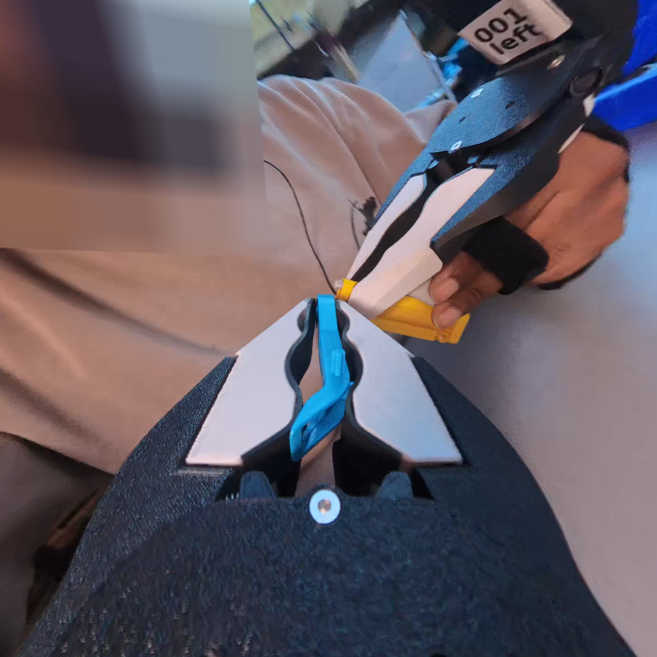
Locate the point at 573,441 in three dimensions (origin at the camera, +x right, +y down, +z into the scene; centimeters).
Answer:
(12.9, 6.0, 14.5)

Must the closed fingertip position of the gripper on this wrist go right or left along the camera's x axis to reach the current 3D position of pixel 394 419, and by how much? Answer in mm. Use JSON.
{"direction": "right", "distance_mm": 17}

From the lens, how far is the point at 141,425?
0.216 meters

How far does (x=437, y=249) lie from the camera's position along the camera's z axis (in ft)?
0.404

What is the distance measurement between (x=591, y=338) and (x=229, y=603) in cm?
23.1

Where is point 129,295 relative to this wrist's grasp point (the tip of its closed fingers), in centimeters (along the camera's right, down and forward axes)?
(-15.5, -1.1, 6.3)

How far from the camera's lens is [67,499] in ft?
0.734

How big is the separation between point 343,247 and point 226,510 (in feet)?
0.858

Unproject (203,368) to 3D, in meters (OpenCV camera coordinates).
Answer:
(-0.102, 0.032, 0.225)

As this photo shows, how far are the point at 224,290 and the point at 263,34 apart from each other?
5.395 meters

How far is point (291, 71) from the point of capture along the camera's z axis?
160.19 inches

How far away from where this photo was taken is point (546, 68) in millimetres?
118

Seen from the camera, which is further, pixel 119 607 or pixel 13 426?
pixel 13 426

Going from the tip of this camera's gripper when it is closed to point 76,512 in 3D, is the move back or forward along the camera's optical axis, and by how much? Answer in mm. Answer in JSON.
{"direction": "forward", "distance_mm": 81}

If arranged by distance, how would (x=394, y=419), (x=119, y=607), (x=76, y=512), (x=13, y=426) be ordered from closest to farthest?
(x=119, y=607) → (x=394, y=419) → (x=13, y=426) → (x=76, y=512)

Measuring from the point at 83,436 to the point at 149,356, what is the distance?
0.235 ft

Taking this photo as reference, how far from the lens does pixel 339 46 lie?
175.17 inches

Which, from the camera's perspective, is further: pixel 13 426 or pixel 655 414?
pixel 13 426

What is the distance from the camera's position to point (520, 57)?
0.440 ft

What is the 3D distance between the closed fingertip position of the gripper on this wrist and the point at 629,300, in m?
0.194

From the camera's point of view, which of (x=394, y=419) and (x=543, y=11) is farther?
(x=543, y=11)

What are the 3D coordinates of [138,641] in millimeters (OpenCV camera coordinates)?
(-26, 43, 38)

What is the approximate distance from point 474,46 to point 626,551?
0.235 meters

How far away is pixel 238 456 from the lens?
6.4cm

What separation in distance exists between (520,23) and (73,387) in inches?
12.87

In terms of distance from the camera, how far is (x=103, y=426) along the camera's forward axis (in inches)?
8.14

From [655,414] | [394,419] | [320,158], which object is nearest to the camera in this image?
[394,419]
